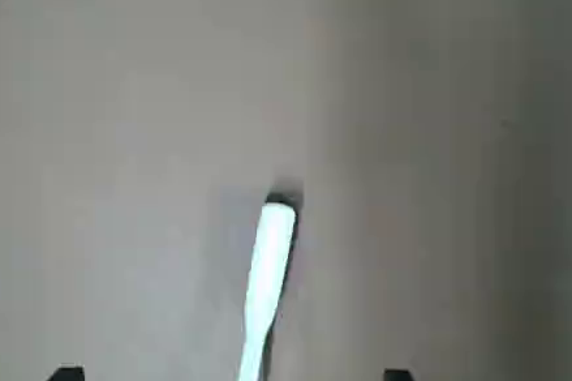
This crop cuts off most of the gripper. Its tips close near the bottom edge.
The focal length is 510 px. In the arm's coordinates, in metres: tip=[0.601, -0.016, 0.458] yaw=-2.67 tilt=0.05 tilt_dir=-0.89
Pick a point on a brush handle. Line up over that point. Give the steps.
Brush handle: at (252, 355)
Going straight down, the gripper lands at: (266, 229)
Error right in the picture ≈ -0.014 m
Error up in the picture ≈ -0.134 m
Picture right, in the arm's axes = (cos(yaw), sin(yaw)) = (cos(-2.67), sin(-2.67)) = (-0.891, -0.454)
Picture up, in the arm's axes = (-sin(yaw), cos(yaw)) = (0.454, -0.891)
Move = error right × picture right + error up × picture up = -0.014 × (-0.891, -0.454) + (-0.134) × (0.454, -0.891) = (-0.048, 0.126) m
Goal = tip + move = (0.601, -0.016) + (-0.048, 0.126) = (0.553, 0.110) m
Distance to move = √((-0.048)² + 0.126²) = 0.135 m
Lined up to begin with (within 0.02 m)? 0.135 ≥ 0.02, so no
